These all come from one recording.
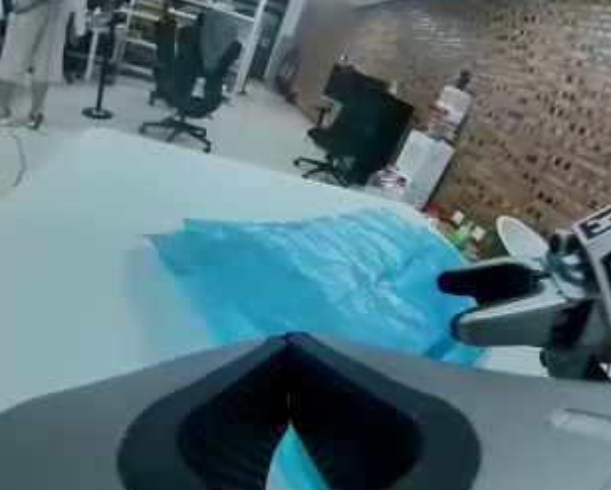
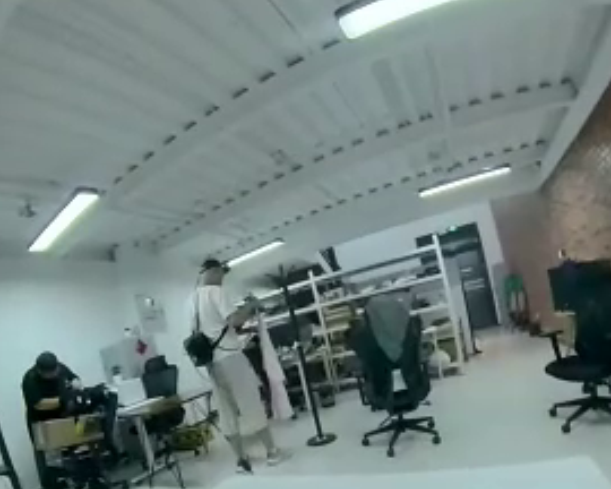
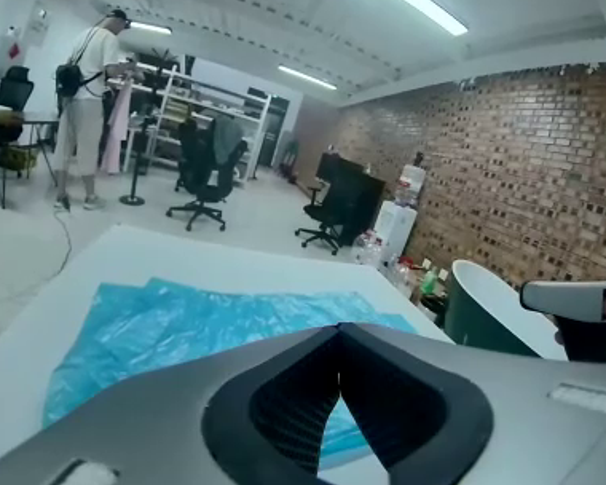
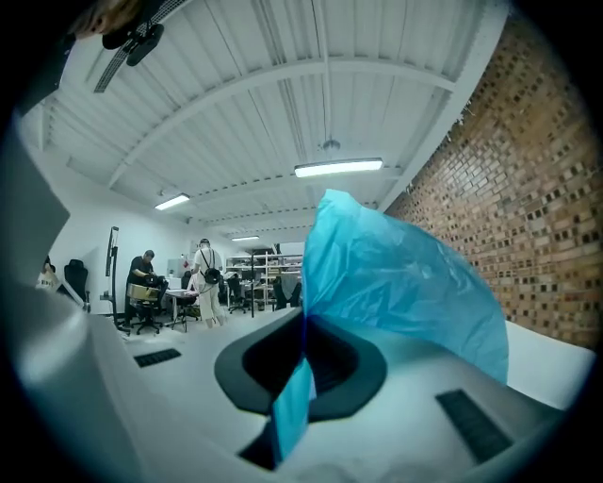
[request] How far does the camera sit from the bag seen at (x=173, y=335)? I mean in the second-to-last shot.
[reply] approximately 34 centimeters
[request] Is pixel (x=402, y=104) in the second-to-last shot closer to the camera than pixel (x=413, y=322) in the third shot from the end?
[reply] no
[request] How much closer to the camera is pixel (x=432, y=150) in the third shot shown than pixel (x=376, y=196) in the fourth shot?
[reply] 83 centimeters
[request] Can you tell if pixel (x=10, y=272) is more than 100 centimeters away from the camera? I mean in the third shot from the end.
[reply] yes
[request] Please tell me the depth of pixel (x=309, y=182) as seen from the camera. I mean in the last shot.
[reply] approximately 241 centimeters
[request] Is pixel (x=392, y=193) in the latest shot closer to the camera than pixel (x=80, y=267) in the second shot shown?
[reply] yes
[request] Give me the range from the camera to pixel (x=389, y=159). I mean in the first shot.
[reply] approximately 295 centimeters
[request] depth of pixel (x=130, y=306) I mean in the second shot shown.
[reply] approximately 422 centimeters
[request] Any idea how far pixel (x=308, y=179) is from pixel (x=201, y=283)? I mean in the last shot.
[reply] approximately 258 centimeters
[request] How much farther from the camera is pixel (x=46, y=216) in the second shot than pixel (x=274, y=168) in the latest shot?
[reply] 96 centimeters
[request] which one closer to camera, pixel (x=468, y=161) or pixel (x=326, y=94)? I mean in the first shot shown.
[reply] pixel (x=468, y=161)
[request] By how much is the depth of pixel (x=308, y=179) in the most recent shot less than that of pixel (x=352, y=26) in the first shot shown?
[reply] 159 centimeters
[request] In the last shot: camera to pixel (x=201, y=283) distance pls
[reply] approximately 207 centimeters
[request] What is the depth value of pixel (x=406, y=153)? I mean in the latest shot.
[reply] approximately 173 centimeters
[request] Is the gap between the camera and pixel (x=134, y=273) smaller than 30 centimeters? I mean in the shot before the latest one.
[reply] no
